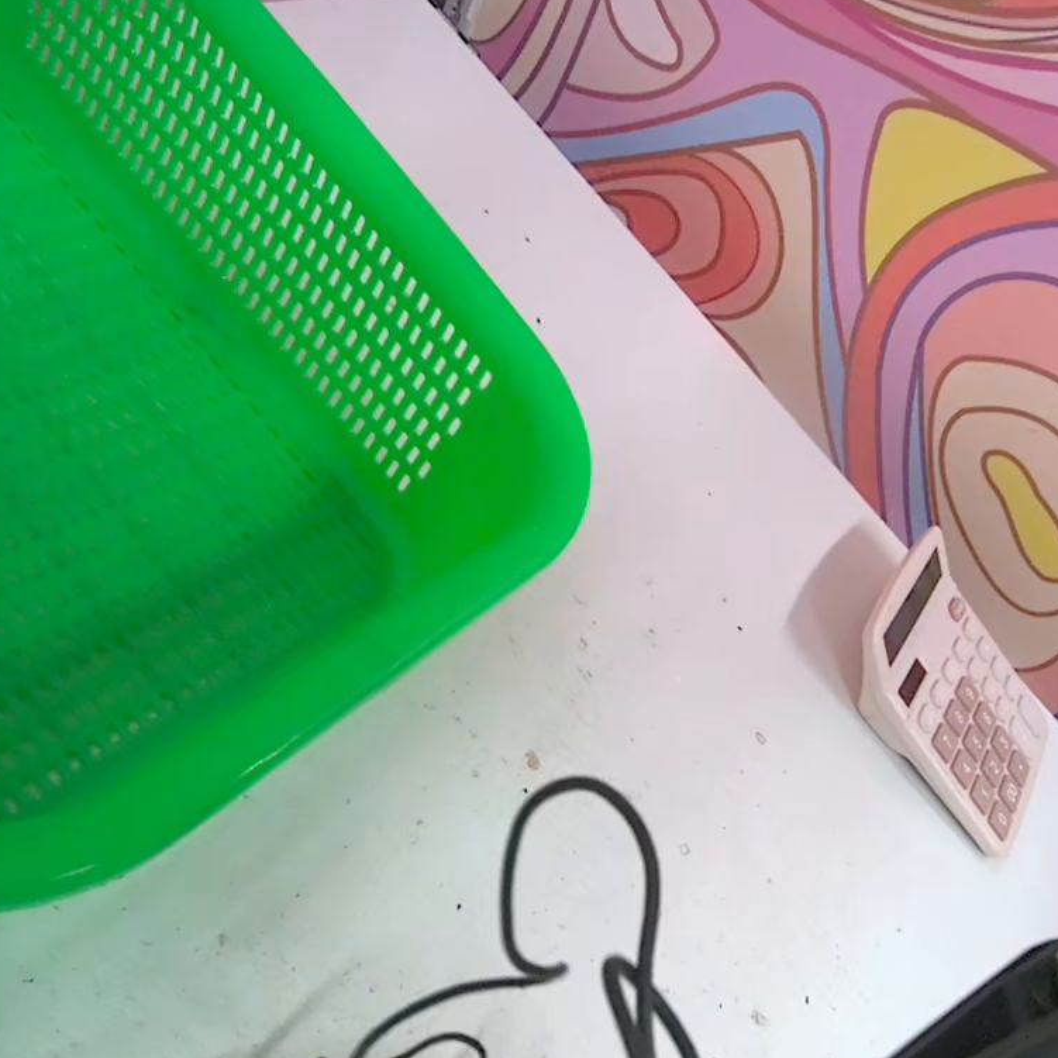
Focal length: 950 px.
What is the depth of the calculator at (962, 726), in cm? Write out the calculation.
Real size ≈ 14.5 cm
Edges: (884, 592), (1019, 824)
Size in pixels = √((1019 - 884)² + (824 - 592)²) = 268 px
Distance from the camera = focal length · real size / size in pixels = 950 · 14.5 / 268 = 51.4 cm
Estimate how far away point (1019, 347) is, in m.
0.576
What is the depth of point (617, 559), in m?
0.465
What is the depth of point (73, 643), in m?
0.311
